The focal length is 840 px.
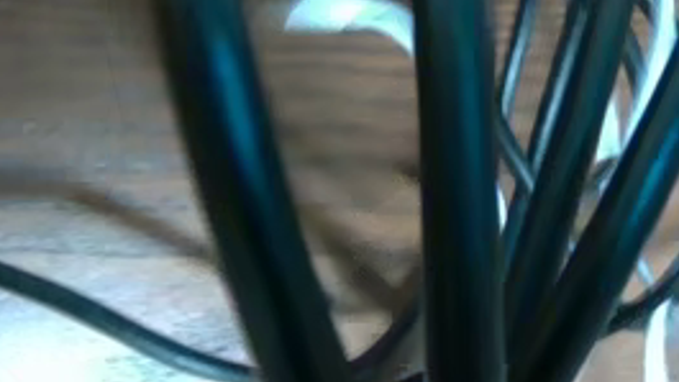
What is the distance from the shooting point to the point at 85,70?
0.184 meters

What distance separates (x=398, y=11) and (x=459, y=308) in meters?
0.157

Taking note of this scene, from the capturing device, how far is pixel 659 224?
24.5 cm

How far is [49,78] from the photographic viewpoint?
0.182 meters

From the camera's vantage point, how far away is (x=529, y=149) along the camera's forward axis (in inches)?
8.78

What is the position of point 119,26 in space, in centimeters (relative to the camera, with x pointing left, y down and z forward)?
(4.7, -3.6, 18.6)

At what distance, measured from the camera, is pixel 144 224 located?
192mm

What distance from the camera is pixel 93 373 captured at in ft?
0.624

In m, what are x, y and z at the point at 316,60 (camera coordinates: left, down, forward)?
(0.005, -0.032, 0.202)

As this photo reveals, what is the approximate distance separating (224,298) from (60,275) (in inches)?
1.41

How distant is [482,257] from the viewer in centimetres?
6.2

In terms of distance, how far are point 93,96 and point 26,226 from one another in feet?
0.101

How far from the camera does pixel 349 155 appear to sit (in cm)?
20.7

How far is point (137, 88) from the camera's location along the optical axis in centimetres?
18.8

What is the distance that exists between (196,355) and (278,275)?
0.494 ft

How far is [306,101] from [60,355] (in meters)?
0.078

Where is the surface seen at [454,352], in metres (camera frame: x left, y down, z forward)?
(-0.009, 0.012, 0.063)
